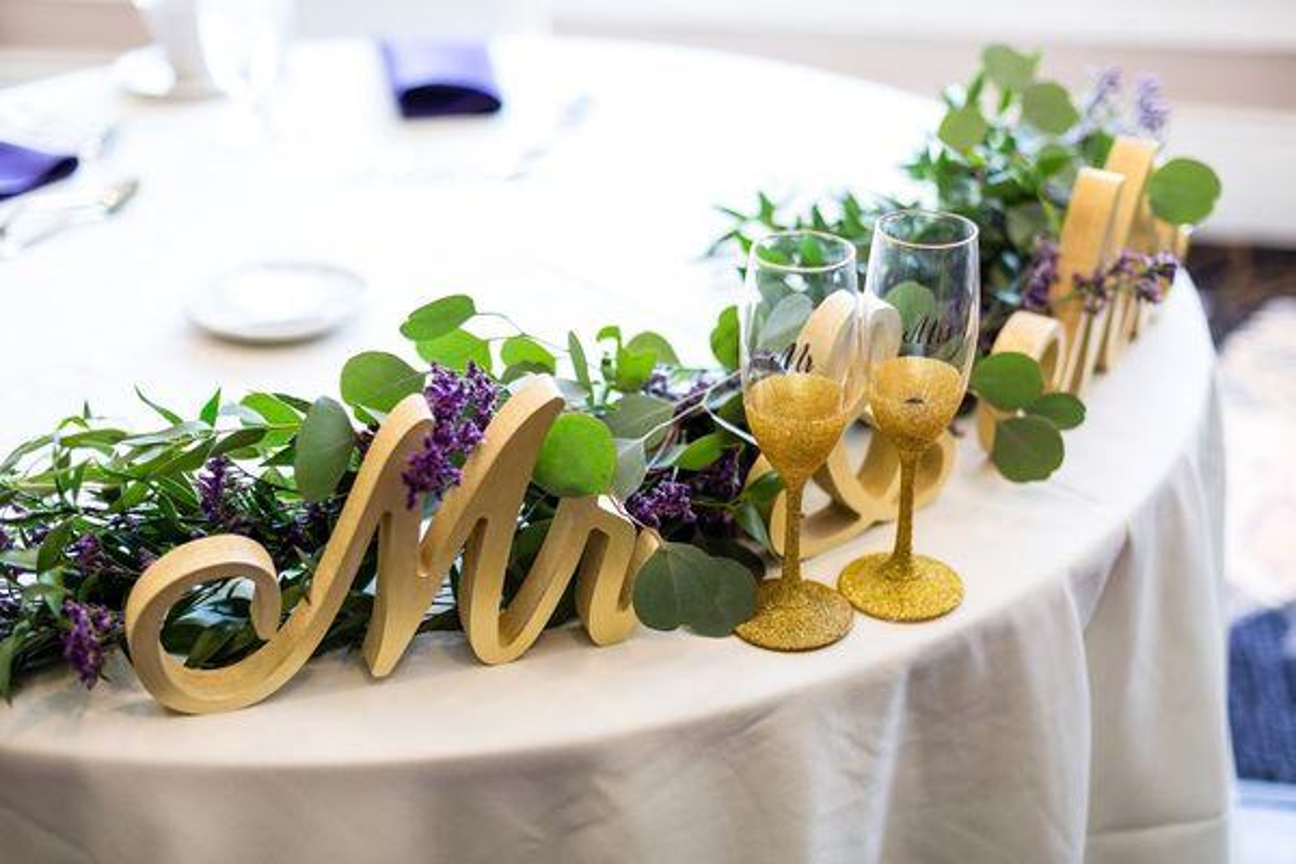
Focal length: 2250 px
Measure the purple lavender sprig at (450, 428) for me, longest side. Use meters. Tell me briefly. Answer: Approximately 0.09 metres.
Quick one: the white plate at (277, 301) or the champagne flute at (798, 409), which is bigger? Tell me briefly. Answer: The champagne flute is larger.
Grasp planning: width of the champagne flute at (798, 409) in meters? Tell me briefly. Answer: Probably around 0.07 metres.
